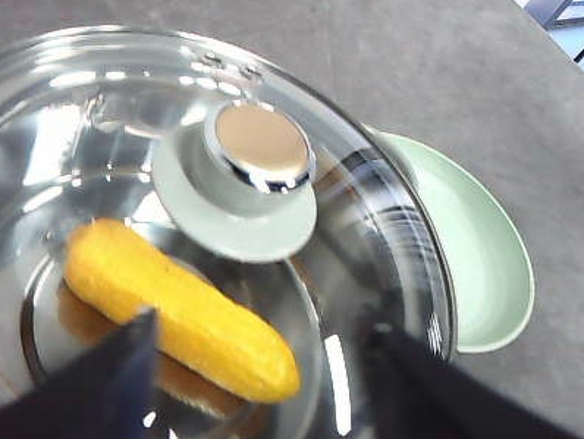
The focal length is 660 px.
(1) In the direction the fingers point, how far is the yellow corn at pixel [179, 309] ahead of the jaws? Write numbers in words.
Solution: Sixteen centimetres.
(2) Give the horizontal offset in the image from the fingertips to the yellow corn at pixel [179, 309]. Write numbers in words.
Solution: Four centimetres left.
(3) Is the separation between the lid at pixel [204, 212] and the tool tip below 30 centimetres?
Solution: Yes.
